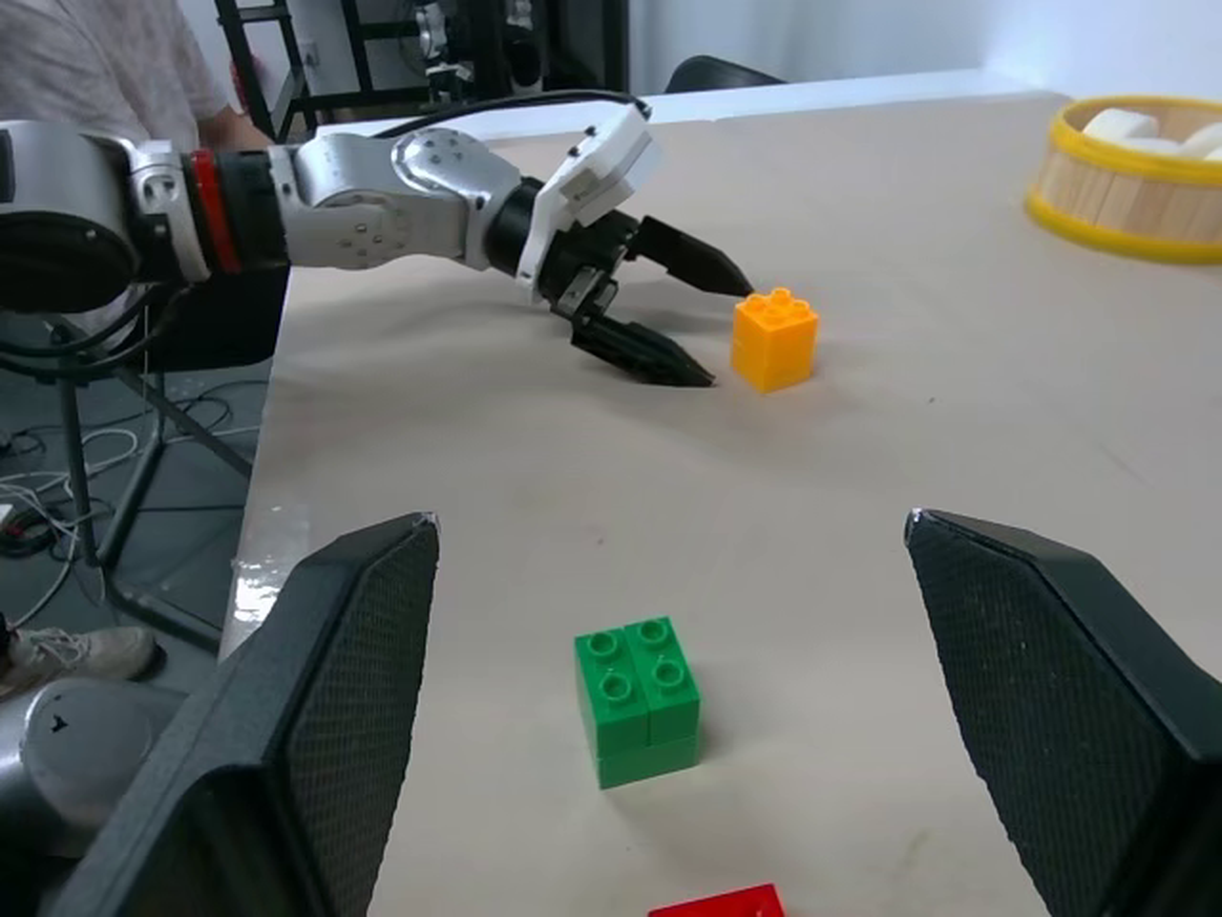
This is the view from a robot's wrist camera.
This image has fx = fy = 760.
**Question:** How much distance separates the camera from the person?
**Answer:** 0.821 metres

**Question:** The green cube: how wide?
**Answer:** 0.033 metres

**Question:** Depth of the green cube from the viewer?
**Answer:** 0.212 metres

